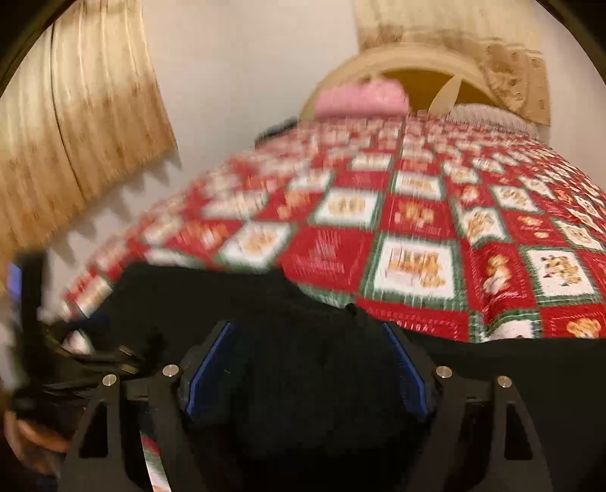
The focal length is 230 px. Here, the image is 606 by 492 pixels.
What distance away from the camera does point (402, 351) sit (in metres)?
0.08

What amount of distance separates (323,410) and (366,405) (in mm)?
23

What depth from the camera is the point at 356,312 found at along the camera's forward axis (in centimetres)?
15.7

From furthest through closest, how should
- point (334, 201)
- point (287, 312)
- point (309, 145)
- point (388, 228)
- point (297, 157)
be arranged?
point (309, 145)
point (297, 157)
point (334, 201)
point (388, 228)
point (287, 312)

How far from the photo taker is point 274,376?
0.12 meters

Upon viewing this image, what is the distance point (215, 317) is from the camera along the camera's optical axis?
0.18 meters

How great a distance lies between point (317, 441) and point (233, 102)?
7.021 ft

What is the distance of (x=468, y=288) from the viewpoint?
6.44 inches

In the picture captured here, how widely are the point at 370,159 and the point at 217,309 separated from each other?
411mm

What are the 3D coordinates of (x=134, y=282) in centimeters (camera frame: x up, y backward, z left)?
(-2.8, -23.2, 21.1)

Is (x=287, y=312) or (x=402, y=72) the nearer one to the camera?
(x=287, y=312)

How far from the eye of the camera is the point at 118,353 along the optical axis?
0.12 meters

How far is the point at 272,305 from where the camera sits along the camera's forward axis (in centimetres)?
17.6

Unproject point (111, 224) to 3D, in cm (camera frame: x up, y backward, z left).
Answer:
(20.1, -97.2, 109.4)

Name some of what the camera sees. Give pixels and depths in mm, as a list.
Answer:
- pants [303,341]: 142 mm
- quilt [417,227]: 242 mm

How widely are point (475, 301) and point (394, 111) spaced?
4.148ft

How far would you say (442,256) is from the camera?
0.657 ft

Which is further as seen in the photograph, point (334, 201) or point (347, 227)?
point (334, 201)
